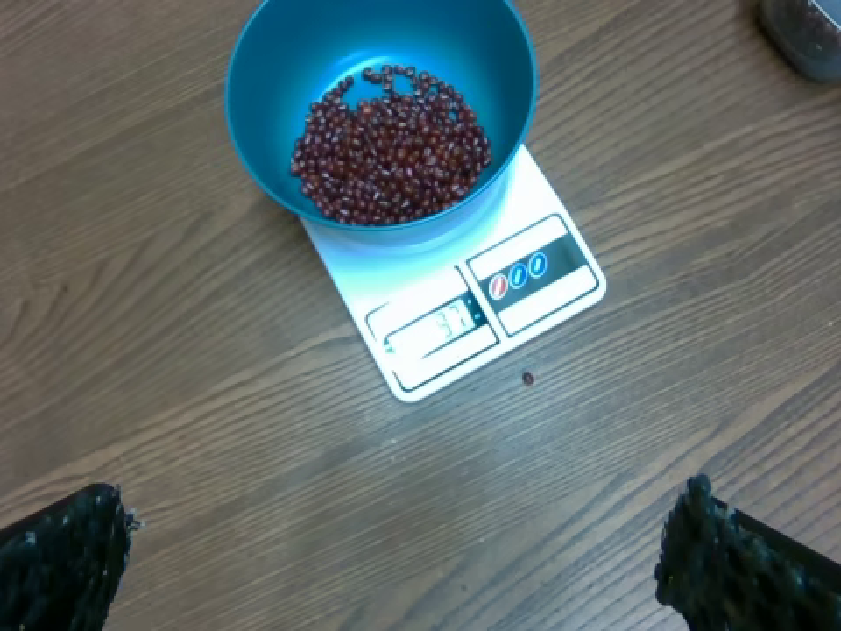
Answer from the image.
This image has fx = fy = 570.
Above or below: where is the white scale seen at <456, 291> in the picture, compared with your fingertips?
The white scale seen at <456, 291> appears above the fingertips in the picture.

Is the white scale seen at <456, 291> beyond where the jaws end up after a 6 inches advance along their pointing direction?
Yes

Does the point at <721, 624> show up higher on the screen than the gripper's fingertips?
No.

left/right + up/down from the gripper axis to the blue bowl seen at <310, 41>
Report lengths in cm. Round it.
In the gripper's frame, pointing the fingers straight at the blue bowl seen at <310, 41> calls for a shift of 6 centimeters to the left and 7 centimeters up.

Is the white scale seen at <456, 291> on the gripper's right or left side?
My answer: right.

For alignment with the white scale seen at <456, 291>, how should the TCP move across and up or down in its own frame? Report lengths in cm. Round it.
Go 3 centimeters to the right and 7 centimeters down.

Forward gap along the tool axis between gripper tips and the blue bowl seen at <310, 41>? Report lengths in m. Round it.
Estimated 0.32 meters.

